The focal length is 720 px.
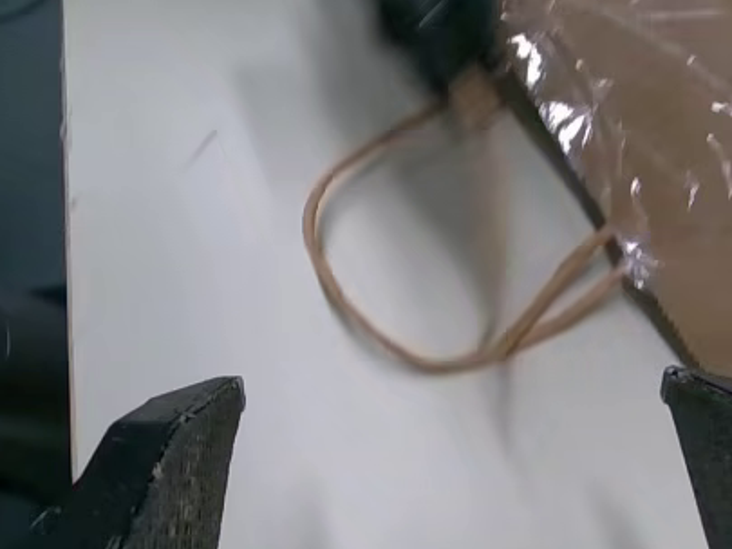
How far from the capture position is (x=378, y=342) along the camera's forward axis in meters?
0.191

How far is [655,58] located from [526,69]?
0.037m

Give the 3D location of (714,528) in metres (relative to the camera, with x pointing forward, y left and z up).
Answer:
(0.085, -0.044, -0.032)

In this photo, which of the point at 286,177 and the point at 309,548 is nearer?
the point at 309,548

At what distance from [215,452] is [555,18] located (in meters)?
0.186

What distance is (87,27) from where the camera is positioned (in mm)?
266

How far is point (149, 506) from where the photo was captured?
0.218 ft

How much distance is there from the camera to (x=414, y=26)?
18.2 centimetres

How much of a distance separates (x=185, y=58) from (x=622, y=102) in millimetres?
147

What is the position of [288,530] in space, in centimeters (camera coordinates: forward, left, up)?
(16.6, 1.8, -6.1)

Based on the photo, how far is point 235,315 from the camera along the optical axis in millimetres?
198

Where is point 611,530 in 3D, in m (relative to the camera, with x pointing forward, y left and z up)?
(0.162, -0.058, -0.060)

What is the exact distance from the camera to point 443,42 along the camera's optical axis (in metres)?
0.180

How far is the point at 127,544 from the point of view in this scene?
62 mm

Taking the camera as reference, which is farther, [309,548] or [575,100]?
[575,100]

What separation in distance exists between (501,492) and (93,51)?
0.205 meters

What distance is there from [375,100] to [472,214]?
0.183 feet

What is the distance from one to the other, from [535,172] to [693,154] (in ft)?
0.154

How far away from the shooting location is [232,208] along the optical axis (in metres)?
0.218

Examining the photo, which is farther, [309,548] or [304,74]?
[304,74]

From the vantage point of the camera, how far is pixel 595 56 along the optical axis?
0.217 metres
